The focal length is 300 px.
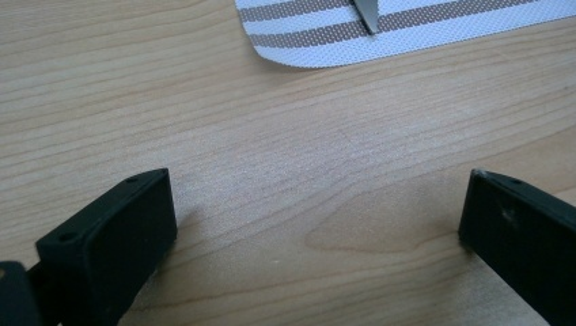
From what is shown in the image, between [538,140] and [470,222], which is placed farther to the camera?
[538,140]

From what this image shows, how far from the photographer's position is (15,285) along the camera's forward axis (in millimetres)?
46

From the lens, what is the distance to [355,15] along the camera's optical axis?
0.468ft

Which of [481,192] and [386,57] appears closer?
[481,192]

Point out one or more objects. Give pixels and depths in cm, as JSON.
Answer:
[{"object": "knife", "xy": [366, 15], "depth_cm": 13.9}]

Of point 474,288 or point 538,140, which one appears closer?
point 474,288

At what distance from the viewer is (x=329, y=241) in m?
0.097

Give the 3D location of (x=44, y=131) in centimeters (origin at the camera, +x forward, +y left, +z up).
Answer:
(11.4, 9.6, 1.3)

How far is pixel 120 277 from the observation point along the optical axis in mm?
62

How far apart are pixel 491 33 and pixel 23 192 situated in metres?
0.206

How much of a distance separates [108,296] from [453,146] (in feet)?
0.387

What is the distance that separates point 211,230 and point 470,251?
0.281 feet

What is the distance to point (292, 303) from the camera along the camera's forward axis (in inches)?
3.49

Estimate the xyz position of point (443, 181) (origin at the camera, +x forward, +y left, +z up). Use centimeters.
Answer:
(10.6, -5.6, -0.6)

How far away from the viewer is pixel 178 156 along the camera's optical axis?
110 mm

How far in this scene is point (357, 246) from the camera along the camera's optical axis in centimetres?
9.6

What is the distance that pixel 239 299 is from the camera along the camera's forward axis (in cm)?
8.9

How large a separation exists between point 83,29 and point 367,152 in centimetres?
14.3
